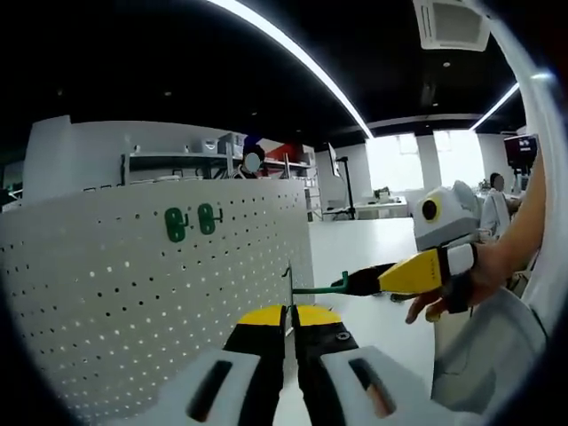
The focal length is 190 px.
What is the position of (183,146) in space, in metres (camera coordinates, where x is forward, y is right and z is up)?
(2.479, -1.624, 1.100)

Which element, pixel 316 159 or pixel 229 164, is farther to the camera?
pixel 316 159

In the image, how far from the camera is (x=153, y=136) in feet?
6.683

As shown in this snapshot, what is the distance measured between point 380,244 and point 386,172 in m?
4.769

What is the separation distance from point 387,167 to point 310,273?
545.7 centimetres

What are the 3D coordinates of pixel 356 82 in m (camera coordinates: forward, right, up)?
(2.538, 1.239, 2.402)

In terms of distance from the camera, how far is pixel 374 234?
4.002 feet

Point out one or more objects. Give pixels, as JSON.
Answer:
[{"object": "white pegboard", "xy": [106, 302]}, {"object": "green hook assembly", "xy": [321, 290]}]

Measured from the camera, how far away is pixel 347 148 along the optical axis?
5192mm

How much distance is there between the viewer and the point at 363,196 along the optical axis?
384.4cm

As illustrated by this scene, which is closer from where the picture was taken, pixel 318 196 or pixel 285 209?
pixel 285 209

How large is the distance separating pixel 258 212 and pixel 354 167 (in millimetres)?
5428

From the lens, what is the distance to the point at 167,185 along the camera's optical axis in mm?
205

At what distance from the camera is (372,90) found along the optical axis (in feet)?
9.034

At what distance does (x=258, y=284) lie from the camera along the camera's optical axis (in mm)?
339

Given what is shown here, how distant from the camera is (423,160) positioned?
426.4cm

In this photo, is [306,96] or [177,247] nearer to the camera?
[177,247]

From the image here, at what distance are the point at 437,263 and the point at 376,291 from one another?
10.5 centimetres
